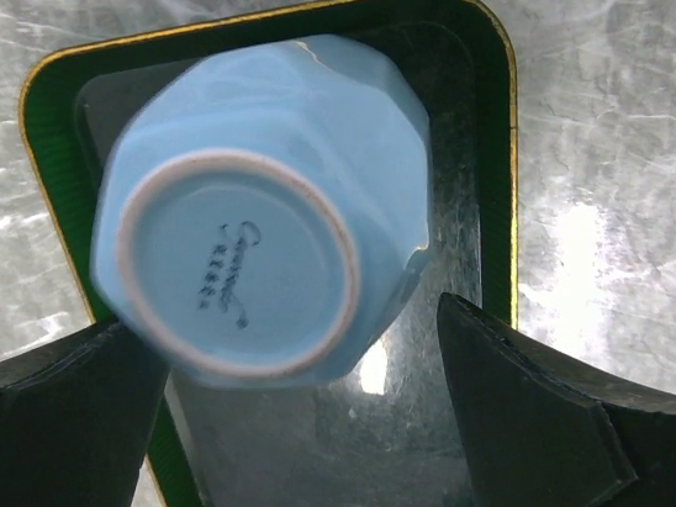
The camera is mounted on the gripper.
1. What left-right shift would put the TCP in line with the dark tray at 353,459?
2.2 centimeters to the right.
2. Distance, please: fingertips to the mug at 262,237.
Approx. 6.5 centimeters.
